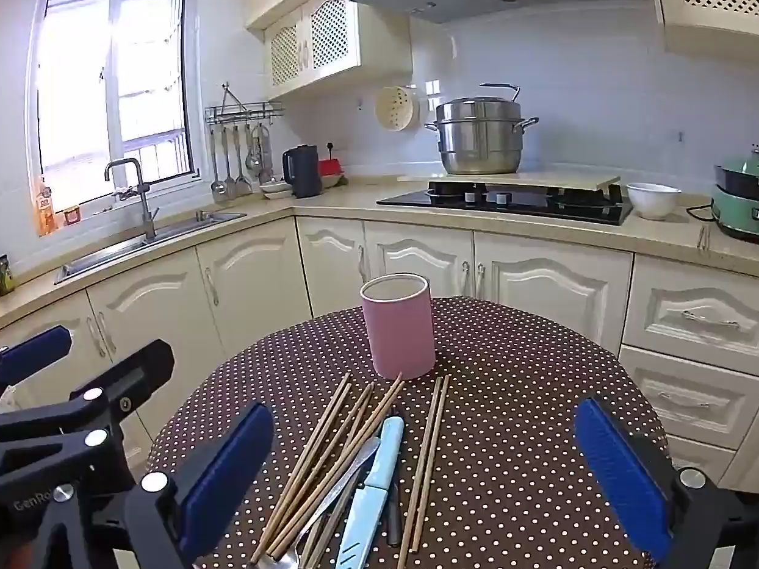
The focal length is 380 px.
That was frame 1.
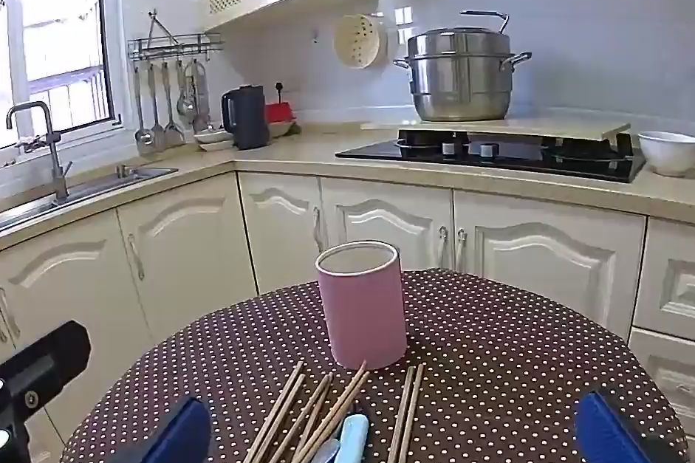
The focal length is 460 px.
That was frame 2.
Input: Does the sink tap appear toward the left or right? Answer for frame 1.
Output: Left
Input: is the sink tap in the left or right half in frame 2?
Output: Left
